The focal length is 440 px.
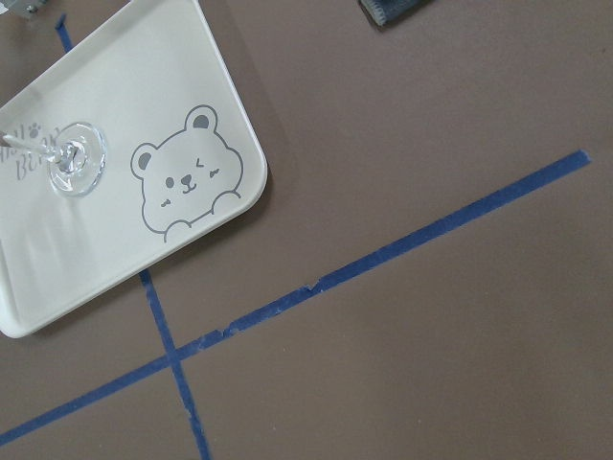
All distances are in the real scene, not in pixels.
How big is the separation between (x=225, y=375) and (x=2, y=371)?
25.0 centimetres

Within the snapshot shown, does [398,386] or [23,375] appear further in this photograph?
[23,375]

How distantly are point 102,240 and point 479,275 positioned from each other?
0.312 metres

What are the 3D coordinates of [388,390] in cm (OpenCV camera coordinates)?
(5.3, 10.7, 29.3)

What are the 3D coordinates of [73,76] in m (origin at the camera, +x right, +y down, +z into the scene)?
(-0.225, -0.146, 0.424)

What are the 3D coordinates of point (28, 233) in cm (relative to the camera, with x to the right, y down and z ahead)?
(-27.1, 0.5, 42.8)

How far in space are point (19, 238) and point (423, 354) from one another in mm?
392

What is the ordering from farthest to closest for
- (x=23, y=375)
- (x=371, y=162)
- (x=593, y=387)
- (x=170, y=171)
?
(x=23, y=375)
(x=170, y=171)
(x=371, y=162)
(x=593, y=387)

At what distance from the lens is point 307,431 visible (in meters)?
0.310

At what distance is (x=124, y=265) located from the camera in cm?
38.0

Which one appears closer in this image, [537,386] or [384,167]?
[537,386]

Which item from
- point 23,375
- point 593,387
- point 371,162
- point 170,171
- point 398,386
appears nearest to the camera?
point 593,387

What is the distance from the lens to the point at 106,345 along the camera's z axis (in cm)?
38.2

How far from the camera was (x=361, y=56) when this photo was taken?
322mm

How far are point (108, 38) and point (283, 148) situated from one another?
214 mm

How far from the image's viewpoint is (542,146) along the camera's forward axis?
27.4cm

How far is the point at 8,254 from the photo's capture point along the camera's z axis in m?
0.435

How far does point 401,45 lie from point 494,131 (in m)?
0.090

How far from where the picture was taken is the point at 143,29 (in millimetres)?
399

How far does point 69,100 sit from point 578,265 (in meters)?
0.445

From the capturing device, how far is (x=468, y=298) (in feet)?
0.921

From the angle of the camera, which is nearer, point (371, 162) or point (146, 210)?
point (371, 162)

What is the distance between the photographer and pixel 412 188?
300 mm
